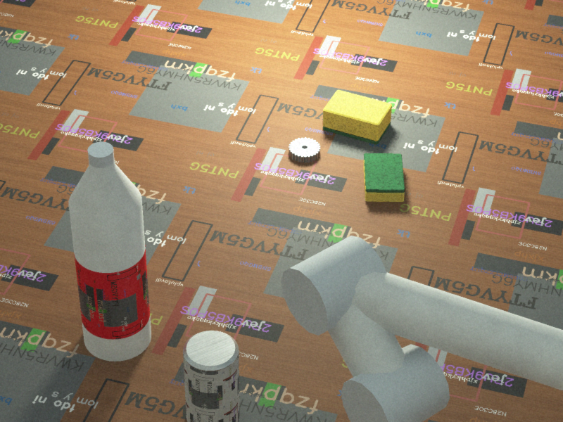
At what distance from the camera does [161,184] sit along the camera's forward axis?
2.114 meters

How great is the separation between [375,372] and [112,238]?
36.1 cm

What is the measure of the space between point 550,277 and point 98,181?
0.666 m

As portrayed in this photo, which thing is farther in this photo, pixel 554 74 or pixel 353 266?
pixel 554 74

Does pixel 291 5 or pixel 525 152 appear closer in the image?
pixel 525 152

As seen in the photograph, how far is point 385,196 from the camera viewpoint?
81.89 inches

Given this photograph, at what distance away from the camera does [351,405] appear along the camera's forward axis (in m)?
1.605

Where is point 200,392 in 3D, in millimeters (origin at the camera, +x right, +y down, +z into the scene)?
(-96, 216, 1695)

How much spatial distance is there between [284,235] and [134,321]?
0.311 m

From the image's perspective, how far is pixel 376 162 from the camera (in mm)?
2121

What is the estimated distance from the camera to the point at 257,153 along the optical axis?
7.130ft

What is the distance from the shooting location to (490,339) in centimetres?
155.8

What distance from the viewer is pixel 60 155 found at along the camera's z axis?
2.166 m

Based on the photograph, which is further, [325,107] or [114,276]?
[325,107]

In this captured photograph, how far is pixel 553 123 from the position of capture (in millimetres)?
2239

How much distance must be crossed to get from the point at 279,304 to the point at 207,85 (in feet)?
1.708

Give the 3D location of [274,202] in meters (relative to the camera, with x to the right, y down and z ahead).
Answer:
(-0.011, -0.012, 2.085)

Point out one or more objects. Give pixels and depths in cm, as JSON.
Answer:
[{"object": "sponge", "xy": [383, 177], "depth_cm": 209.3}, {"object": "can", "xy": [211, 378], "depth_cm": 167.6}]
